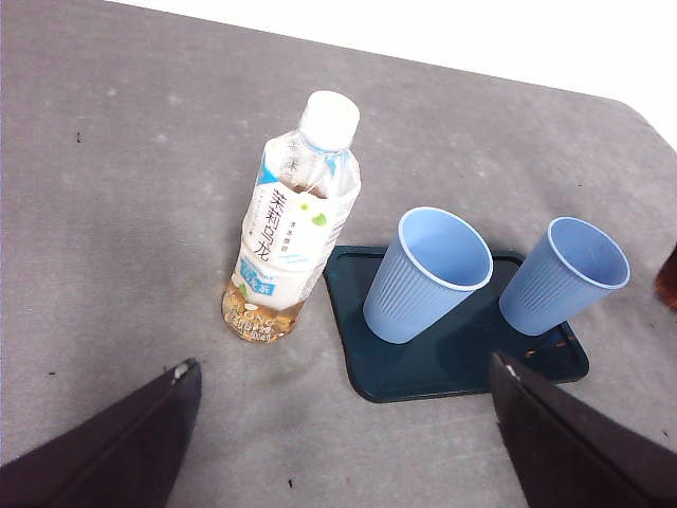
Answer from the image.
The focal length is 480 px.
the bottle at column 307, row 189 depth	27.4 cm
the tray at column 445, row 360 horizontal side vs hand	right
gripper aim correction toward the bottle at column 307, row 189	2.3 cm to the left and 1.0 cm up
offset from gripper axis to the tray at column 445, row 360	9.0 cm to the right and 17.4 cm down
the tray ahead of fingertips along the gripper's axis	27.3 cm
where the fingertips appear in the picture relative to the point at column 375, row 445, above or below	above
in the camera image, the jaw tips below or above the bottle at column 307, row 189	below
